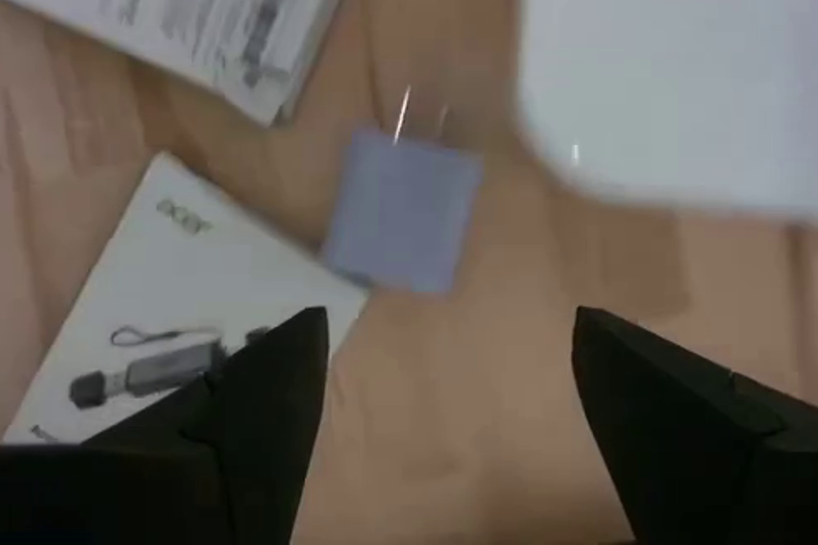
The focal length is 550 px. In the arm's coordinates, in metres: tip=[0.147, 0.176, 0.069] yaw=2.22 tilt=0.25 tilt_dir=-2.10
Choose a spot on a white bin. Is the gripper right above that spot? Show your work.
White bin: pixel (745, 79)
Spot straight below the gripper: (463, 268)
Gap right in the image ≈ 0.092 m
Gap up in the image ≈ 0.063 m
Image right, in the arm's axes = (cos(yaw), sin(yaw)) = (cos(2.22), sin(2.22)) = (-0.605, 0.797)
Image up, in the arm's axes = (-sin(yaw), cos(yaw)) = (-0.797, -0.605)
Move = gap right × image right + gap up × image up = 0.092 × (-0.605, 0.797) + 0.063 × (-0.797, -0.605) = (-0.106, 0.035) m
Goal = tip + move = (0.147, 0.176) + (-0.106, 0.035) = (0.041, 0.211) m
Distance to move = √((-0.106)² + 0.035²) = 0.112 m
Lined up (within 0.02 m)? 0.112 ≥ 0.02, so no
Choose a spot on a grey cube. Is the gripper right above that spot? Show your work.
Grey cube: pixel (404, 209)
Spot straight below the gripper: (463, 268)
Gap right in the image ≈ -0.021 m
Gap up in the image ≈ 0.021 m
Image right, in the arm's axes = (cos(yaw), sin(yaw)) = (cos(2.22), sin(2.22)) = (-0.605, 0.797)
Image up, in the arm's axes = (-sin(yaw), cos(yaw)) = (-0.797, -0.605)
Move = gap right × image right + gap up × image up = -0.021 × (-0.605, 0.797) + 0.021 × (-0.797, -0.605) = (-0.004, -0.029) m
Goal = tip + move = (0.147, 0.176) + (-0.004, -0.029) = (0.143, 0.147) m
Distance to move = √((-0.004)² + (-0.029)²) = 0.029 m
Lined up (within 0.02 m)? 0.029 ≥ 0.02, so no
